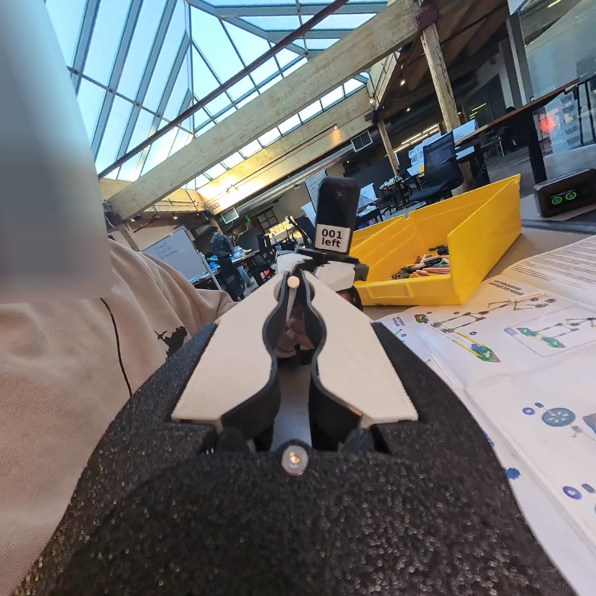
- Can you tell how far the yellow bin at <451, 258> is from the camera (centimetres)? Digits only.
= 31
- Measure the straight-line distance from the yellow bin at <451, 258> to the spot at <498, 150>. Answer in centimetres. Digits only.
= 665
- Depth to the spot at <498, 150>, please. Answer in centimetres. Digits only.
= 496
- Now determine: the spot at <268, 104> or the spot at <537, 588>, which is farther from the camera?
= spot at <268, 104>
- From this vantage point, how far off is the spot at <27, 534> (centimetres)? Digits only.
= 16
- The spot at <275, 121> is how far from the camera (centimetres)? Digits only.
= 485
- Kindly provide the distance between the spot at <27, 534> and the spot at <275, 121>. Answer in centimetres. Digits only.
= 590
